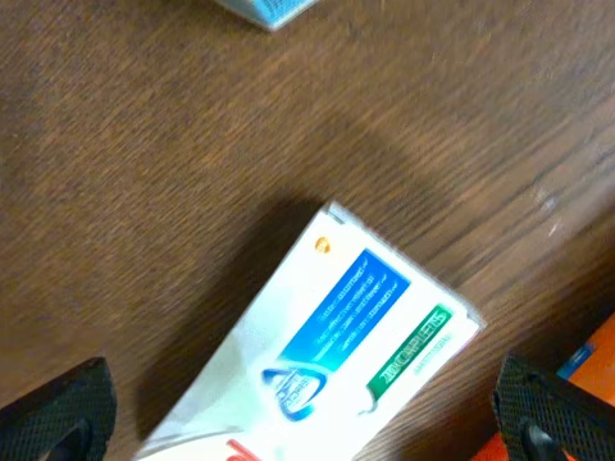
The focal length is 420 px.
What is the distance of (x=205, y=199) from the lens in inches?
5.35

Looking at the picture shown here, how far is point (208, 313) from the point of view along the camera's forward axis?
0.143 metres

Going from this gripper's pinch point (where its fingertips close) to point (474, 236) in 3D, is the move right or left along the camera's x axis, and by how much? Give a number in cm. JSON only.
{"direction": "right", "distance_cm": 5.1}

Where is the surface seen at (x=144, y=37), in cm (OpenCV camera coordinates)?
(-5.0, -5.9, 12.7)

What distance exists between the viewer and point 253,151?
0.426 feet

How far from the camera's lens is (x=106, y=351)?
0.503 feet

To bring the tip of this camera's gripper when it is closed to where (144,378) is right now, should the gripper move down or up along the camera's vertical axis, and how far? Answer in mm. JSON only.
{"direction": "down", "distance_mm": 20}

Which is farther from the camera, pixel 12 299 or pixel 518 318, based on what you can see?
pixel 12 299

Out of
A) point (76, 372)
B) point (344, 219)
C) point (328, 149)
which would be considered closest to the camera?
point (76, 372)

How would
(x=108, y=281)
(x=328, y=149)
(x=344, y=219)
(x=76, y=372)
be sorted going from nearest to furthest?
(x=76, y=372)
(x=344, y=219)
(x=328, y=149)
(x=108, y=281)

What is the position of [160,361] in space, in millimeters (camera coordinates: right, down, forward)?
(-53, 47, 149)

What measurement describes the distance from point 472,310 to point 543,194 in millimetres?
41

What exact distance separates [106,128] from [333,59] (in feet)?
0.251

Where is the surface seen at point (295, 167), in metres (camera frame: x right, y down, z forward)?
(-0.004, -0.020, 0.129)

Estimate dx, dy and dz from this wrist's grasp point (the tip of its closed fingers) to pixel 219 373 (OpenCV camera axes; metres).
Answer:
(-0.025, 0.007, 0.024)

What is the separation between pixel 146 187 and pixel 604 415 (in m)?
0.131

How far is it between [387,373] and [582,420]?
5.2 cm

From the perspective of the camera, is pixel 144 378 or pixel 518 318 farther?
pixel 144 378

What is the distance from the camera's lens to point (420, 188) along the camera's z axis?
125 mm

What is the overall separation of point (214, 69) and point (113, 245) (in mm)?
69

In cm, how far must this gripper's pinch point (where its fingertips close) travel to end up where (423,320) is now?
3.5

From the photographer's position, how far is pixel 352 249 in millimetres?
106

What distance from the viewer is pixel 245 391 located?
0.392 ft

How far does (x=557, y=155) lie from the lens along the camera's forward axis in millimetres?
118

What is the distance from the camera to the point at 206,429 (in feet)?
0.408

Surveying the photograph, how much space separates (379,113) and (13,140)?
12.3cm

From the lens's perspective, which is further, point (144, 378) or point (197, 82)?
point (144, 378)
